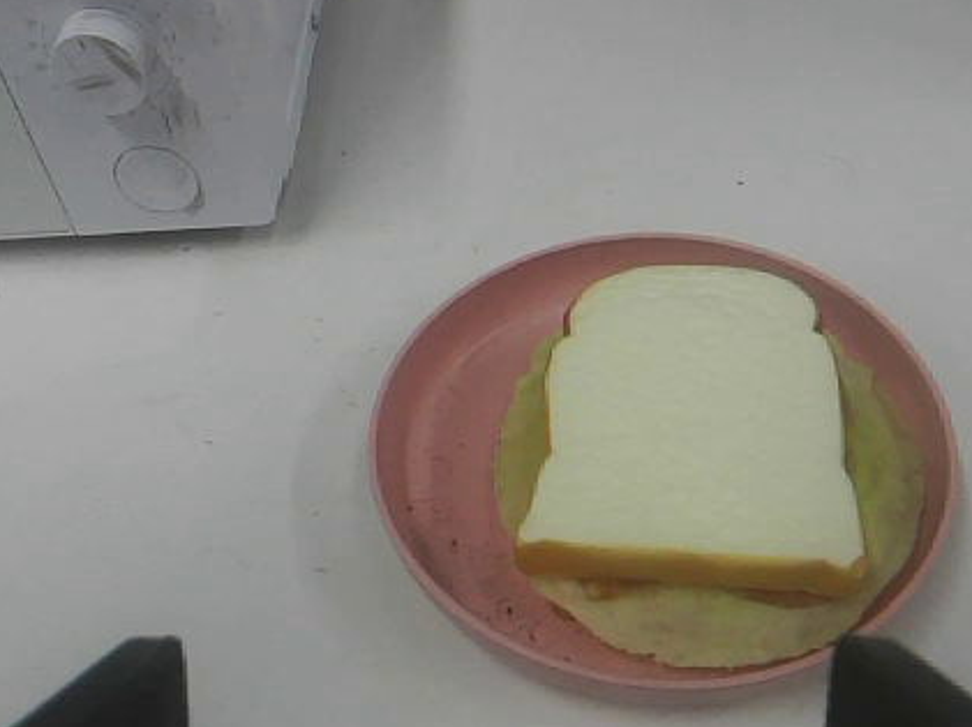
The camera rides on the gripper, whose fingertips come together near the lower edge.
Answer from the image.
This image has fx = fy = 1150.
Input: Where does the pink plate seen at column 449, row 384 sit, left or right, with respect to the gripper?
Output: left
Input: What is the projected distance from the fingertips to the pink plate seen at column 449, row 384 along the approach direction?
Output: about 0.337 m
